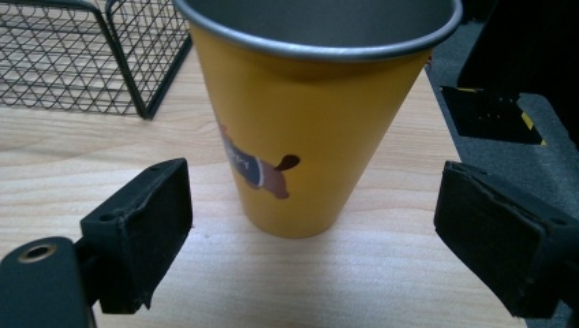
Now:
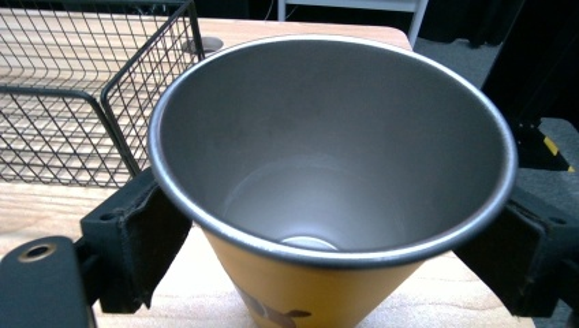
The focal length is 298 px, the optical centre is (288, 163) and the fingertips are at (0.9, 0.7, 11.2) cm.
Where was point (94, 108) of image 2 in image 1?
[99, 22]
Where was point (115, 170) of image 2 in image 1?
[117, 93]
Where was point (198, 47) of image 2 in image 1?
out of view
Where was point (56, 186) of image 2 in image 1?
[57, 112]
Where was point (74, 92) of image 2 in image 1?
[78, 2]
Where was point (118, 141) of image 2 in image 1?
[120, 59]
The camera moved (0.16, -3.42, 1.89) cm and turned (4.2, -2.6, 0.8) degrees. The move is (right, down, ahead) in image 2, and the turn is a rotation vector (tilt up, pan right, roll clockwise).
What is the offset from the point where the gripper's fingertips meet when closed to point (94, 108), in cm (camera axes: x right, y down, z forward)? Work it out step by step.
In image 1: (99, 22)
Lens distortion: small
Corrected for the turn = (99, 22) rotated by (-4.2, 2.6, -0.8) degrees = (121, 54)
Parallax in y = 54 - 108 = -54 px
Pixels from centre = 54 - 163 = -109 px
Depth = (focal length · move down - pixels from centre · move ahead) / parallax = (298 · (-3.42) - (-109) · 1.89) / (-54) = (-1019.16 - (-206.01)) / (-54) = -813.15 / (-54) = 15.1 cm
Right of the camera = (x - centre x) · depth / focal length = (94 - 288) · 15.1 / 298 = -9.8 cm
Down from the camera = (y - centre y) · depth / focal length = (108 - 163) · 15.1 / 298 = -2.8 cm
Offset = (right, down, depth) - fingertips = (-9.8, -2.8, 15.1) - (0.9, 0.7, 11.2) = (-10.7, -3.5, 3.9) cm
Would closing now pinch that exact spot? no
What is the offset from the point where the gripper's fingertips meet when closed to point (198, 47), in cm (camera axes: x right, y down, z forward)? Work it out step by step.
In image 1: out of view, so can't triangulate
Depth ≈ 26.3 cm
Right of the camera ≈ -8.0 cm
Down from the camera ≈ -10.4 cm
Offset = (right, down, depth) - fingertips = (-8.0, -10.4, 26.3) - (0.9, 0.7, 11.2) = (-8.9, -11.1, 15.1) cm
Would closing now pinch that exact spot? no
